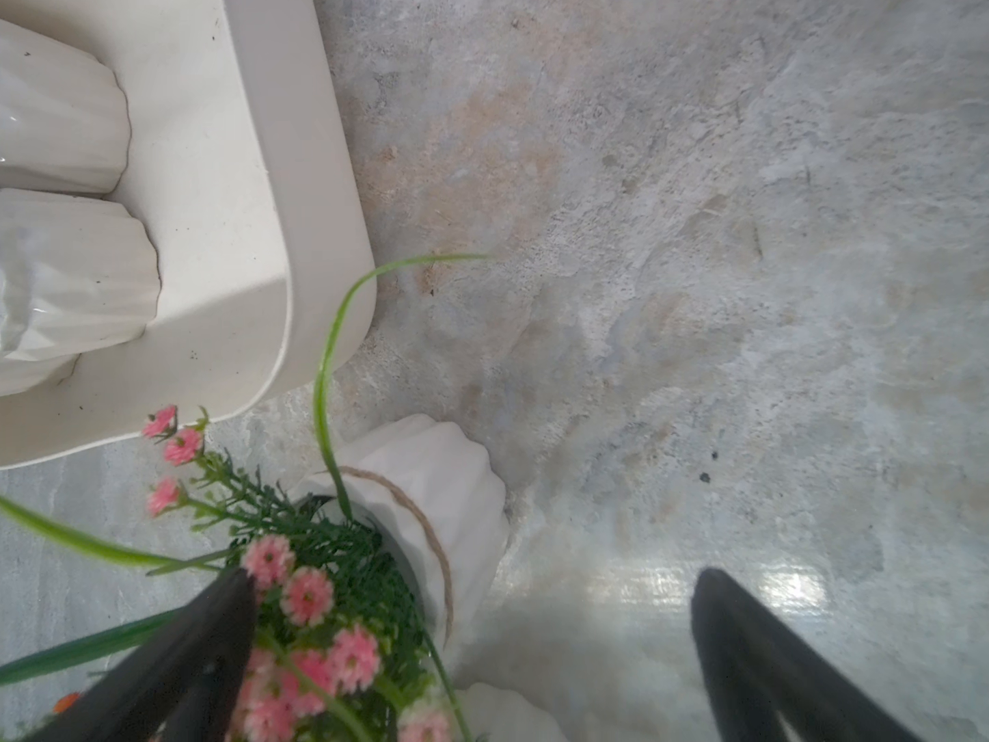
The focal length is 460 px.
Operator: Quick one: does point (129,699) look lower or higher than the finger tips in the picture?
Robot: lower
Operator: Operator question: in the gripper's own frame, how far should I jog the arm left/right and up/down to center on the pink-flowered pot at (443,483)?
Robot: left by 1.6 centimeters / down by 4.0 centimeters
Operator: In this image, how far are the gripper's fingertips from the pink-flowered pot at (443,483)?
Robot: 8.4 centimeters
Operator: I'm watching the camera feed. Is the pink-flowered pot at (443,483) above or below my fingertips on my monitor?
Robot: above
